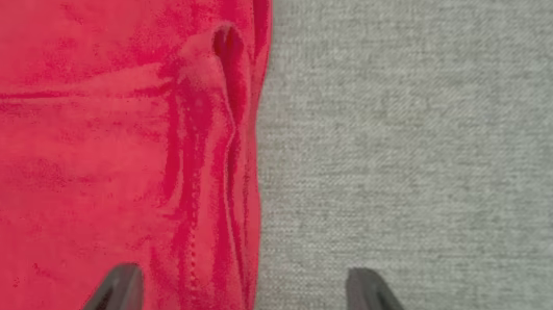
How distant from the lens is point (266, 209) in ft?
0.43

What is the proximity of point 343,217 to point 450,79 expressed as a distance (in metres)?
0.04

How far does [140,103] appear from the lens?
14.1 centimetres

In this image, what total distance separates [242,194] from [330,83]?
0.04m

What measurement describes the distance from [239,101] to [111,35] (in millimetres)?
45

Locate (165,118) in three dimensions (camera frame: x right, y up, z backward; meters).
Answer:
(-0.030, 0.010, -0.139)

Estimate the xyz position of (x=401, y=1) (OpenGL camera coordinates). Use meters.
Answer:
(0.033, 0.041, -0.149)

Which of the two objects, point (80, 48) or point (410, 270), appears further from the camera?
point (80, 48)

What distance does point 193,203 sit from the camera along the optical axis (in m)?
0.13

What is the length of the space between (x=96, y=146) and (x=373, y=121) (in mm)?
74

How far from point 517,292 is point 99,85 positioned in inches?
4.72

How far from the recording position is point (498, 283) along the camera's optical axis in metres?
0.12

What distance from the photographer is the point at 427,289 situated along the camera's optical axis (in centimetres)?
12.2

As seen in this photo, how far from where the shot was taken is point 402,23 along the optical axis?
0.15 metres

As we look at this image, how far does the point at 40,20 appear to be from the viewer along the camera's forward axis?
156 mm

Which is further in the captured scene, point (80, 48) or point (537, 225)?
point (80, 48)

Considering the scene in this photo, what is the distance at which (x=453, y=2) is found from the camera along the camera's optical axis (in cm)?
14.8

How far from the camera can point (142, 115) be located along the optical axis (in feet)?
0.46

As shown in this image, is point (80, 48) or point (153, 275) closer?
point (153, 275)

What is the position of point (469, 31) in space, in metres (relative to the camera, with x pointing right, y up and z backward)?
(0.050, 0.031, -0.144)

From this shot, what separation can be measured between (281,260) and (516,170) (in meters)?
0.06
